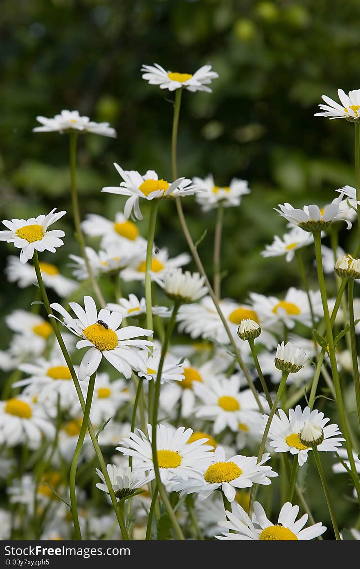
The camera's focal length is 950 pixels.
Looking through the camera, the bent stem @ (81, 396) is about 0.435 m away.
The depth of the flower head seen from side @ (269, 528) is 0.418 m.
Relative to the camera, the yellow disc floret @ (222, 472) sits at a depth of 0.439 m.
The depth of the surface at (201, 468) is 0.444 m.
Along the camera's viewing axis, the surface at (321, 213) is 0.455 m out.
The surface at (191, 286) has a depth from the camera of 0.462 m.
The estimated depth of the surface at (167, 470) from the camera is 0.446 m.
